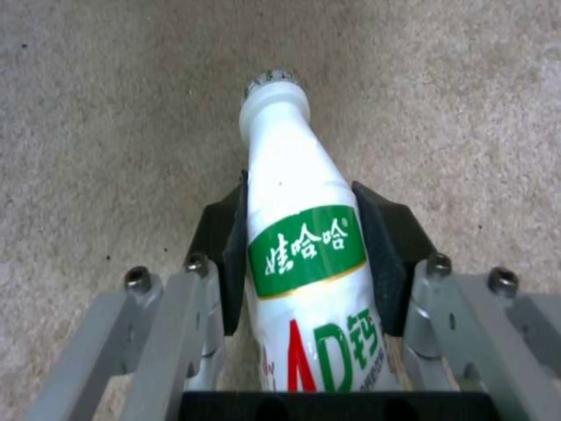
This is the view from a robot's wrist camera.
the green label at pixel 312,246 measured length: 4.0 centimeters
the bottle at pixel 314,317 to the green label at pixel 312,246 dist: 1.7 centimeters
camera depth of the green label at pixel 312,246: 9.6 centimeters
